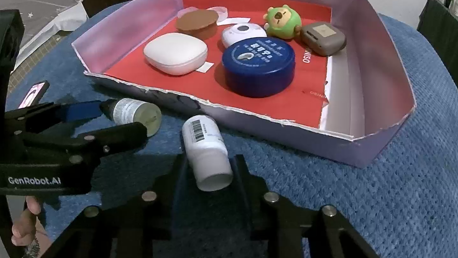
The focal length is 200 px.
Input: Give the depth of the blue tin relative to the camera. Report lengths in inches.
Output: 5.9 inches
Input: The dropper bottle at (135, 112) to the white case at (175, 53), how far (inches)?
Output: 3.2 inches
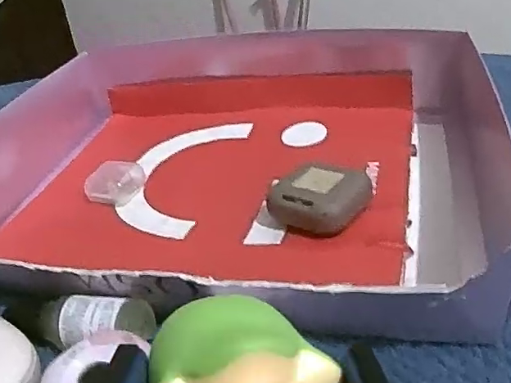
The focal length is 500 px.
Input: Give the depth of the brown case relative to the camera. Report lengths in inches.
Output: 9.9 inches
